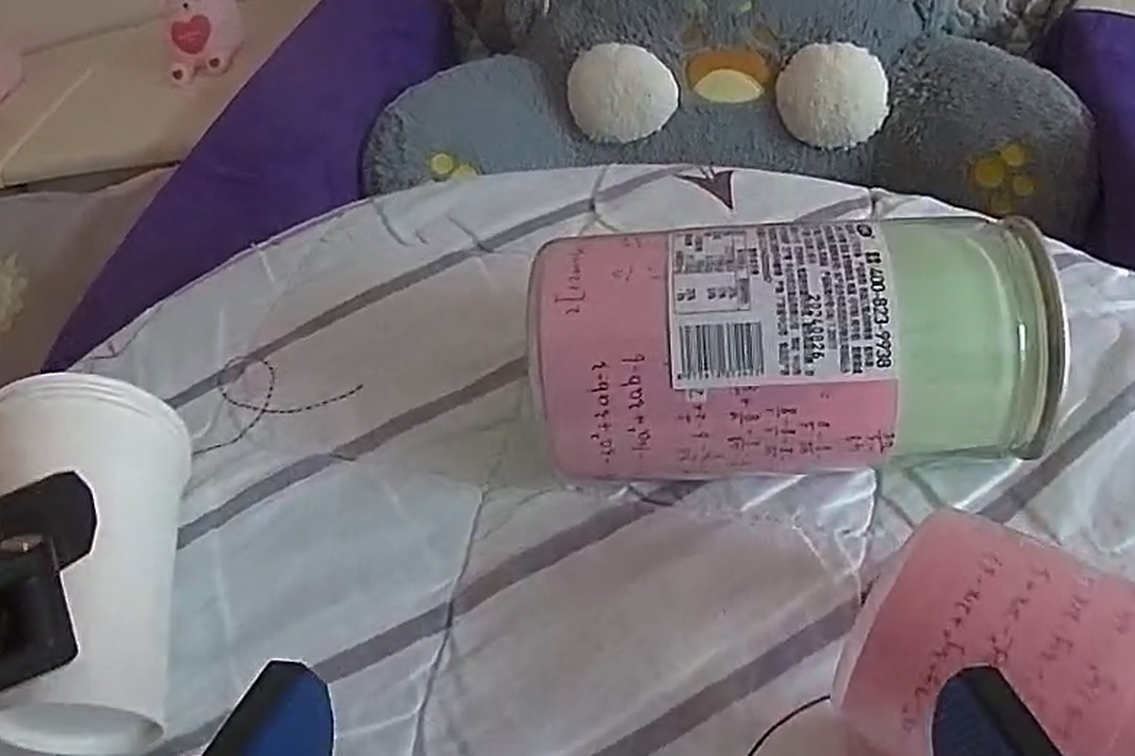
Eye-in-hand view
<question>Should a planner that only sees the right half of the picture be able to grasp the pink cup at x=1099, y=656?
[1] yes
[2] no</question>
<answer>1</answer>
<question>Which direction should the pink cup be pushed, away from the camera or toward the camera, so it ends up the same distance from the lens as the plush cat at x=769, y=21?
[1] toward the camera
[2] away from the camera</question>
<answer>2</answer>
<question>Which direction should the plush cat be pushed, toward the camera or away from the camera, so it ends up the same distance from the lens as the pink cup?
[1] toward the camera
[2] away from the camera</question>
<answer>1</answer>
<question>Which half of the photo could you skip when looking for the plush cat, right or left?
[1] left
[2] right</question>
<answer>1</answer>
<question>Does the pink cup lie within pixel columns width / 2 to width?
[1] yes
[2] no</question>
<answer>1</answer>
